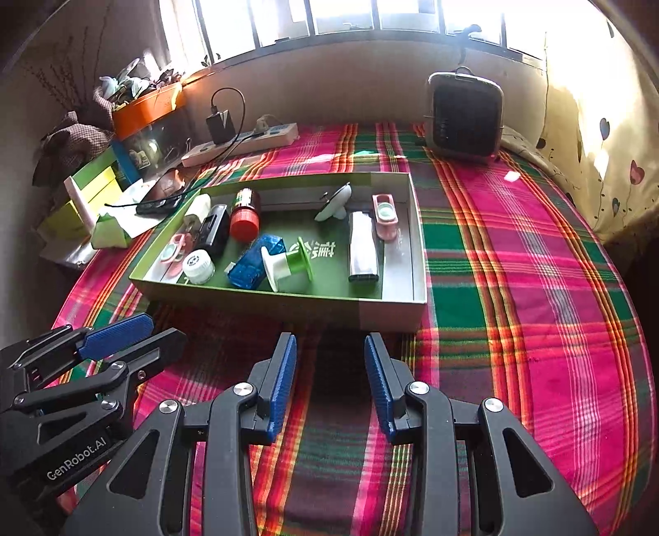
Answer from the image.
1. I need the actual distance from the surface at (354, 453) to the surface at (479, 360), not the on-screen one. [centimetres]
9.5
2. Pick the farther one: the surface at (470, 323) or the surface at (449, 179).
surface at (449, 179)
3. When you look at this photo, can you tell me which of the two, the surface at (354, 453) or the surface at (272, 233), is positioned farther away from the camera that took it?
surface at (272, 233)
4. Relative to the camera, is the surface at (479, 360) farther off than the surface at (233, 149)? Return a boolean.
False
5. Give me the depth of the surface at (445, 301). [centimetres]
16.7
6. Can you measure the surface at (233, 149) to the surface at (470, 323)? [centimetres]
44.7
